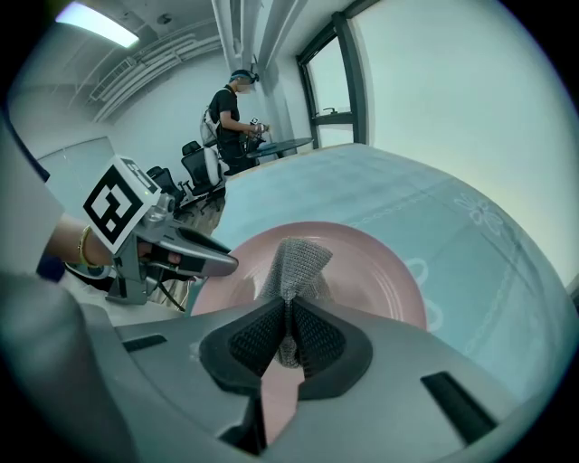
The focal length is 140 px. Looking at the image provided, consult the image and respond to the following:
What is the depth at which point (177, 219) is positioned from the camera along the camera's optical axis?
2.451 m

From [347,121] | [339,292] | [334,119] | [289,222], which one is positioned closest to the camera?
[339,292]

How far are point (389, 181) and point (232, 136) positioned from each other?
150.1 centimetres

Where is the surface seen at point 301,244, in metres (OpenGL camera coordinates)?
(0.011, -0.013, -0.118)

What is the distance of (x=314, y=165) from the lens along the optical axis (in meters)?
0.509

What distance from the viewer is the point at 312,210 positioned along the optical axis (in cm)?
28.5

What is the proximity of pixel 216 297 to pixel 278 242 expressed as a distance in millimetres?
119

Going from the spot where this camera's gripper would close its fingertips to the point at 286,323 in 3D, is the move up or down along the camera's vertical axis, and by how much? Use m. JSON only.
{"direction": "down", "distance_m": 0.023}

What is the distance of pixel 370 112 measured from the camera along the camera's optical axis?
766 millimetres

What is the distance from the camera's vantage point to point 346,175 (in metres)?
0.377

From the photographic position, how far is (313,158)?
58.1 centimetres

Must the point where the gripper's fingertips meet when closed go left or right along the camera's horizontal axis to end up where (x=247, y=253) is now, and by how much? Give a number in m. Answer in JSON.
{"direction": "left", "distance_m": 0.056}

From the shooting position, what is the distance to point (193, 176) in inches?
85.86

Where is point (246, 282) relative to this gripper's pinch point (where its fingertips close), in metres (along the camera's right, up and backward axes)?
(-0.053, -0.023, -0.077)

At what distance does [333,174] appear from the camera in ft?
1.327

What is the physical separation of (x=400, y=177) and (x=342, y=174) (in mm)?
174

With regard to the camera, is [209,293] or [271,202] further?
[271,202]

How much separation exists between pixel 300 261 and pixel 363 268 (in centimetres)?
9.9

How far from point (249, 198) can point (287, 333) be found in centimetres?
37.4

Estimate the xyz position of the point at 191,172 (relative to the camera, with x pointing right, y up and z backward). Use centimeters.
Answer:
(-183.4, 108.1, -213.6)

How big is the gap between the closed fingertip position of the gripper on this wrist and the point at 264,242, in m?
0.115

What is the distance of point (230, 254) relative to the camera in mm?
190

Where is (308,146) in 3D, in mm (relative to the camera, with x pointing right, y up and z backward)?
(281, 1206, -1799)

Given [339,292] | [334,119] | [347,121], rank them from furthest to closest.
[334,119] > [347,121] > [339,292]

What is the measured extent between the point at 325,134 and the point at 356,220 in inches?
70.44

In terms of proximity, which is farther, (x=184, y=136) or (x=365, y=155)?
(x=184, y=136)

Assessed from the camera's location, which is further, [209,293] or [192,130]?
[192,130]
